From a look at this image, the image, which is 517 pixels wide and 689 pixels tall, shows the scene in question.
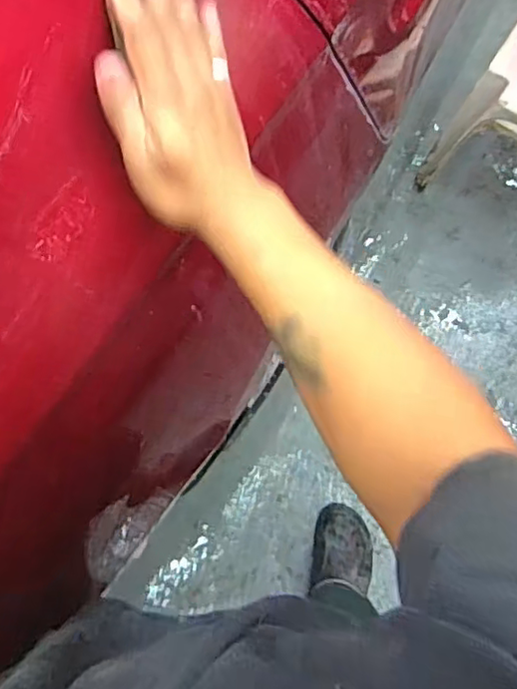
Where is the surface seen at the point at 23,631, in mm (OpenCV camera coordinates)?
(-237, 274, 655)

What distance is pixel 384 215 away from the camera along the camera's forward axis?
5.081 feet

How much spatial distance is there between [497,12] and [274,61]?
1.646 meters

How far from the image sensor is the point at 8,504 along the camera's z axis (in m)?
0.634

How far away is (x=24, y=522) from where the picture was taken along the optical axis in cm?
65.0

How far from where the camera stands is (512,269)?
147.5 cm

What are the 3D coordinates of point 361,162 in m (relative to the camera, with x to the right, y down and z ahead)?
(0.157, -0.290, 0.902)

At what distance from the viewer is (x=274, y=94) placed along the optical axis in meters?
0.483

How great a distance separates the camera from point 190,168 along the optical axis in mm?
372

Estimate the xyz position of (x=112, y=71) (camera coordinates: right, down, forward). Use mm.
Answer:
(-90, -171, 346)

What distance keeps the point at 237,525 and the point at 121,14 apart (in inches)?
46.96

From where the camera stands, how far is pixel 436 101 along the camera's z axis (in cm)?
166.1

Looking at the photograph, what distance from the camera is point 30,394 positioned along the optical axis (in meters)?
0.428

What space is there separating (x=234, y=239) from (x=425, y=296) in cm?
116.1

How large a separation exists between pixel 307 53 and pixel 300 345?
284 millimetres

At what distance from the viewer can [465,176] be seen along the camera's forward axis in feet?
5.089
